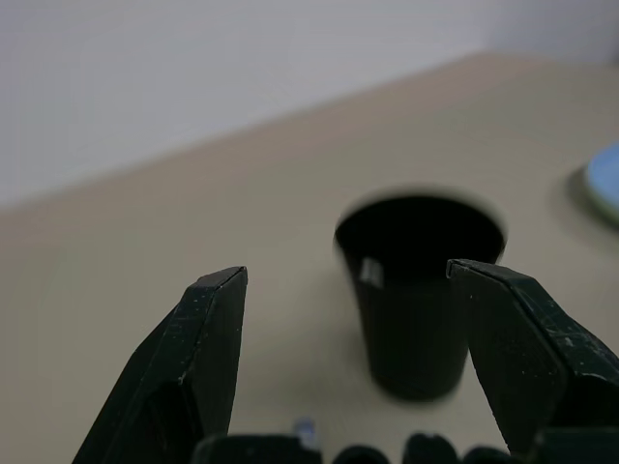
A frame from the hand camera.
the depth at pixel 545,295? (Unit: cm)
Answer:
approx. 7.2 centimeters
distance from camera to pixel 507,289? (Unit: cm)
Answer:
approx. 7.6 centimeters
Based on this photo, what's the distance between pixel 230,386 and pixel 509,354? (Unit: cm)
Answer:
approx. 5.7 centimeters
